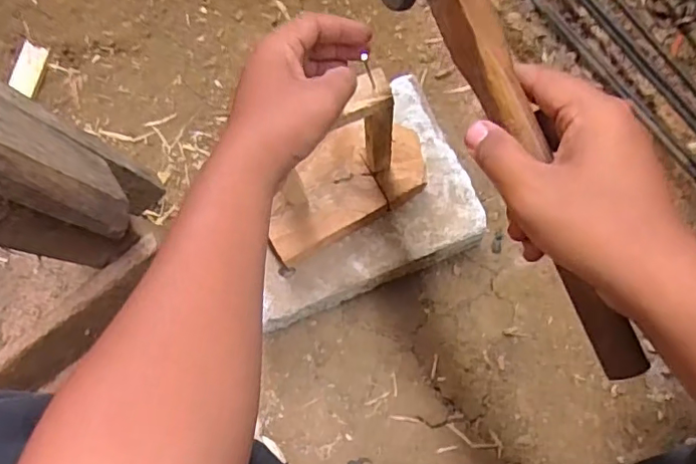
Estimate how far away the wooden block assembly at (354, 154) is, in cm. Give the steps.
Edge pixels: (269, 228), (420, 142)
Physical size ≈ 16.0 cm
Apparent size = sqrt((420 - 269)^2 + (228 - 142)^2) = 174 px
Focal length ≈ 570 px
Depth = focal length * physical size / apparent size = 570 * 16.0 / 174 = 52.4 cm
